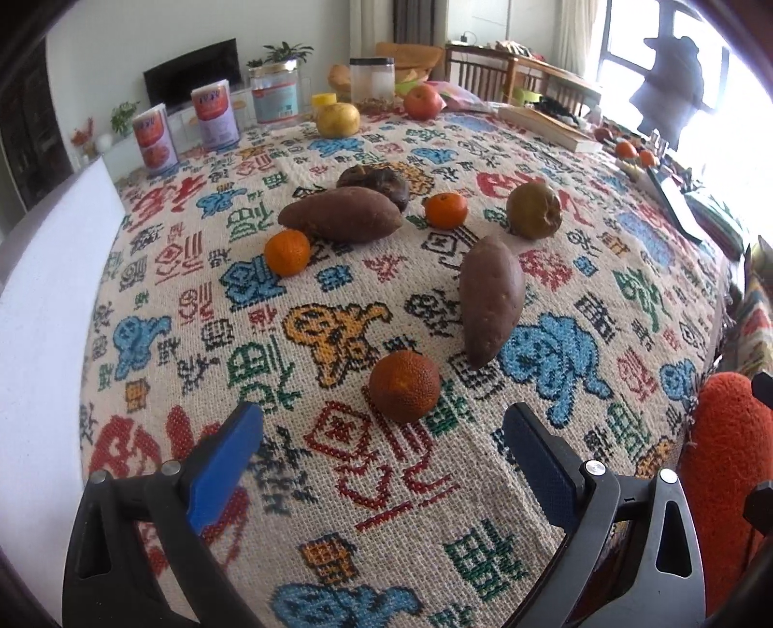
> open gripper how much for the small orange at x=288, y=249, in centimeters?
That'd be about 3.1 cm.
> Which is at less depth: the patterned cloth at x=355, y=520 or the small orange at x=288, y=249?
Looks like the patterned cloth.
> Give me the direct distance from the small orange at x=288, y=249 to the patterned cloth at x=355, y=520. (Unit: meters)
That's roughly 0.158 m.
